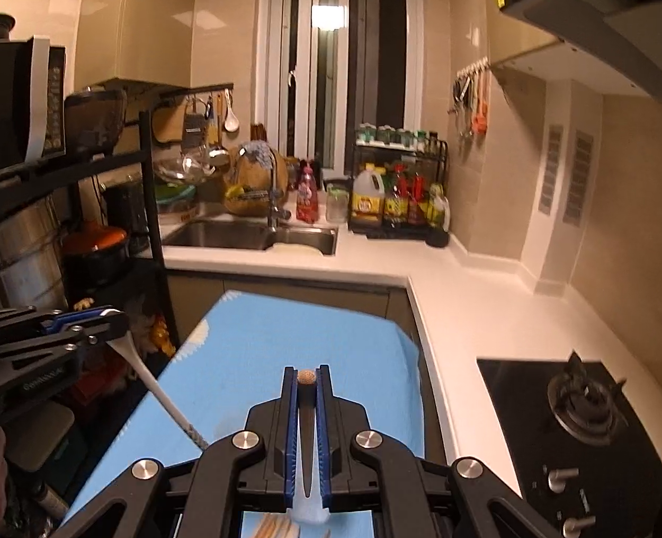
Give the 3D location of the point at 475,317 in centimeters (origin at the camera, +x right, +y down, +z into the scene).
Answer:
(38.0, 11.9, 78.2)

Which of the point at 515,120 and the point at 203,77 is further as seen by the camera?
the point at 203,77

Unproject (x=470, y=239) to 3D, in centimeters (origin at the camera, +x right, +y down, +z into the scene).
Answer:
(47.9, -10.6, 104.2)

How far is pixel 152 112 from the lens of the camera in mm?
1308

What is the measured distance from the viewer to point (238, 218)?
1473 mm

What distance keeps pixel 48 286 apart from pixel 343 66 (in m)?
1.458

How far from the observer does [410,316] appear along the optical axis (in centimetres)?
93.5

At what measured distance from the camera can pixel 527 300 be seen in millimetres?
886

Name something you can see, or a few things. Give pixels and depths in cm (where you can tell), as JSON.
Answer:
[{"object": "blue cloth", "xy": [247, 354], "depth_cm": 67.2}, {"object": "pale wooden chopstick", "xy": [306, 376]}]

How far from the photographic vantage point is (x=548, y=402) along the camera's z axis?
0.494 metres

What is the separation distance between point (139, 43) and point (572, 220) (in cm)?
159.7

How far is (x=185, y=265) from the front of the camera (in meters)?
1.015

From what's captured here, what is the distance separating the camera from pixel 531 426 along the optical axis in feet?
1.455

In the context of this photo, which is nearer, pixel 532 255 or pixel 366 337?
pixel 366 337

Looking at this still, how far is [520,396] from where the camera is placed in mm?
517

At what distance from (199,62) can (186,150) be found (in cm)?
45.4

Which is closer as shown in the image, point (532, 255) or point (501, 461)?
point (501, 461)

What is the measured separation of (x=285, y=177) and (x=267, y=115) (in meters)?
0.368
